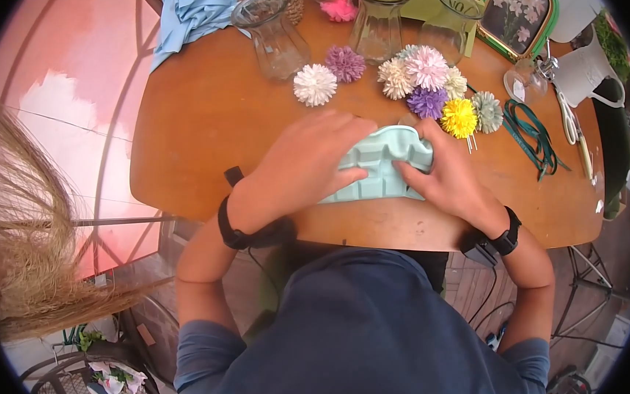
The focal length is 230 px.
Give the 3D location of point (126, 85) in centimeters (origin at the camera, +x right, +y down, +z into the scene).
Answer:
(-84.1, -49.4, 65.0)

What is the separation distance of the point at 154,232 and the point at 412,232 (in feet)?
5.114

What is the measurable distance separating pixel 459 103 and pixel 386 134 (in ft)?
0.503

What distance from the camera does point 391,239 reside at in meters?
0.313

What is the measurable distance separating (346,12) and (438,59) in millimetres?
193

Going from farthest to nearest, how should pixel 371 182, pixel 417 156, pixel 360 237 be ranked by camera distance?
pixel 360 237, pixel 371 182, pixel 417 156

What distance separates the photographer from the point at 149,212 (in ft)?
3.860

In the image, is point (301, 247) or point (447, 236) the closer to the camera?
point (447, 236)

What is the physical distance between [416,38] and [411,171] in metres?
0.228

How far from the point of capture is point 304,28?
0.343 metres

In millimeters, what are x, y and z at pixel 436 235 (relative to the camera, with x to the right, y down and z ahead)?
(183, 58, 303)

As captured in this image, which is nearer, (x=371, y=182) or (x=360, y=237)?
(x=371, y=182)

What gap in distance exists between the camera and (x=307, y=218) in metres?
0.326

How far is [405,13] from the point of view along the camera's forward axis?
245mm

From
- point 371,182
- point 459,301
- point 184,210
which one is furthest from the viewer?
point 459,301

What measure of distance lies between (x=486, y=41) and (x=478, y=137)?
259 millimetres

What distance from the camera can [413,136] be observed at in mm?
214

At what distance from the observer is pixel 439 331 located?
0.721 feet

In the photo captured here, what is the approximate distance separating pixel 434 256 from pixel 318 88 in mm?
474

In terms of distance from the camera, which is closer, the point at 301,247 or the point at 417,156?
the point at 417,156

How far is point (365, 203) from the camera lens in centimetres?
31.1

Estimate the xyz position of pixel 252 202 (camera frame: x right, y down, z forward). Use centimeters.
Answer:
(-6.3, 0.6, 22.4)

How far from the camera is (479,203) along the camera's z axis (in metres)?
0.213
